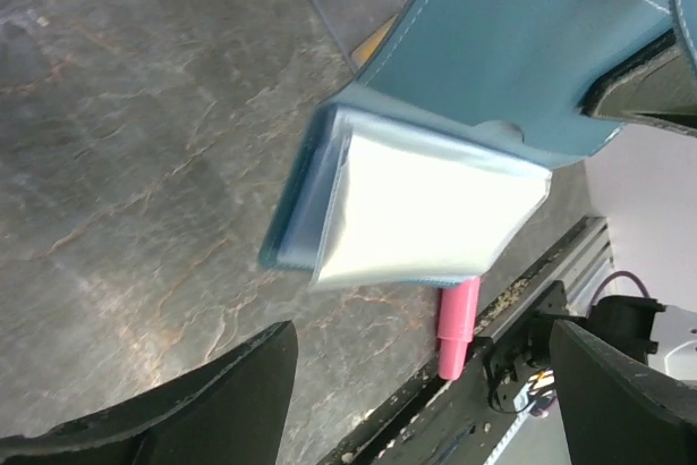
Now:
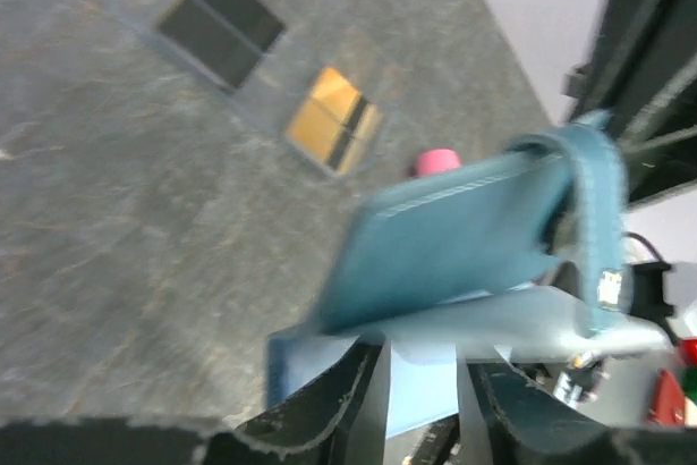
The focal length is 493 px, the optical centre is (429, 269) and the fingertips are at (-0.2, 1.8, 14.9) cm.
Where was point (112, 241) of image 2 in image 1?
[163, 87]
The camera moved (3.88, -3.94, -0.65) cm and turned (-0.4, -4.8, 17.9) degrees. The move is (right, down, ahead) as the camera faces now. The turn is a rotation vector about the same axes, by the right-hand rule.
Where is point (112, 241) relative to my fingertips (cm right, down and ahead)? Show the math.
Same point in image 1: (163, 87)
Lens distortion: small
With the camera's turn undone = (163, 87) rotated by (0.4, 4.8, -17.9) degrees = (172, 172)
Disparity in y = 172 - 241 = -69 px
Pixels from centre = 172 - 269 = -97 px
Depth = (focal length · move down - pixels from centre · move ahead) / disparity = (493 · (-3.94) - (-97) · (-0.65)) / (-69) = (-1942.42 - 63.05) / (-69) = -2005.47 / (-69) = 29.1 cm
Right of the camera ≈ -19.0 cm
Down from the camera ≈ -1.7 cm
From the fingertips = (right, down, depth) - fingertips = (-19.0, -1.7, 29.1) - (-0.2, 1.8, 14.9) = (-18.8, -3.5, 14.2) cm
If I closed now, would that point be between the fingertips? no
